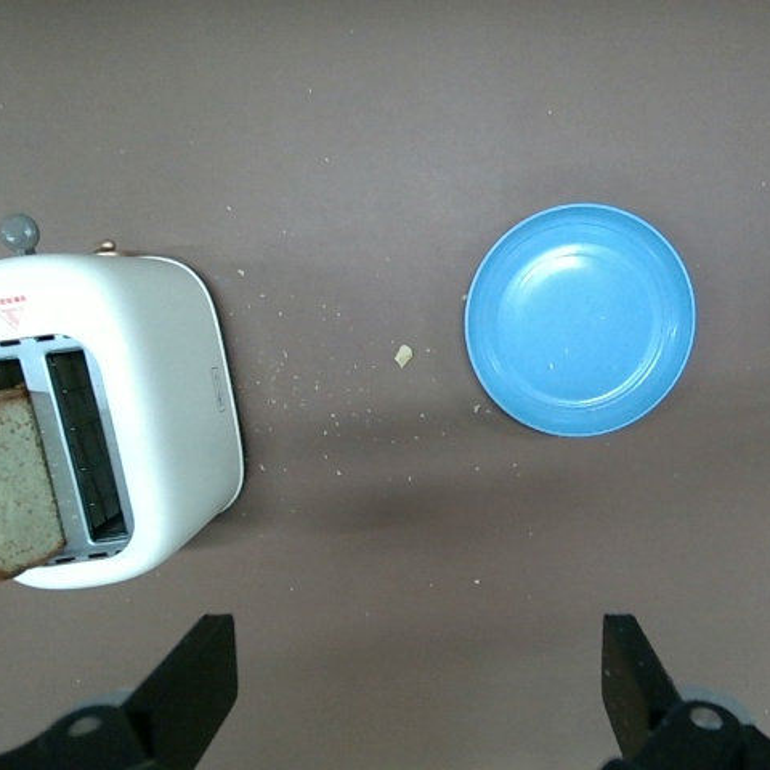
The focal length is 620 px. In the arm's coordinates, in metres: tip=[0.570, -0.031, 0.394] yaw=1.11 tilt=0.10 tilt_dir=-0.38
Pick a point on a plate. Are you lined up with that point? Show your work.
Plate: at (581, 295)
Spot straight below the gripper: (445, 376)
Gap right in the image ≈ 0.120 m
Gap up in the image ≈ 0.069 m
Image right, in the arm's axes = (cos(yaw), sin(yaw)) = (cos(1.11), sin(1.11)) = (0.445, 0.896)
Image up, in the arm's axes = (-sin(yaw), cos(yaw)) = (-0.896, 0.445)
Move = gap right × image right + gap up × image up = 0.120 × (0.445, 0.896) + 0.069 × (-0.896, 0.445) = (-0.008, 0.138) m
New position = tip + move = (0.570, -0.031) + (-0.008, 0.138) = (0.562, 0.107) m
Distance to move = √((-0.008)² + 0.138²) = 0.138 m
Lined up (within 0.02 m)? 0.138 ≥ 0.02, so no
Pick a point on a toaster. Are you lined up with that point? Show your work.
Toaster: at (111, 340)
Spot straight below the gripper: (445, 376)
Gap right in the image ≈ -0.206 m
Gap up in the image ≈ 0.054 m
Image right, in the arm's axes = (cos(yaw), sin(yaw)) = (cos(1.11), sin(1.11)) = (0.445, 0.896)
Image up, in the arm's axes = (-sin(yaw), cos(yaw)) = (-0.896, 0.445)
Move = gap right × image right + gap up × image up = -0.206 × (0.445, 0.896) + 0.054 × (-0.896, 0.445) = (-0.140, -0.161) m
New position = tip + move = (0.570, -0.031) + (-0.140, -0.161) = (0.430, -0.192) m
Distance to move = √((-0.140)² + (-0.161)²) = 0.213 m
Lined up (within 0.02 m)? 0.213 ≥ 0.02, so no
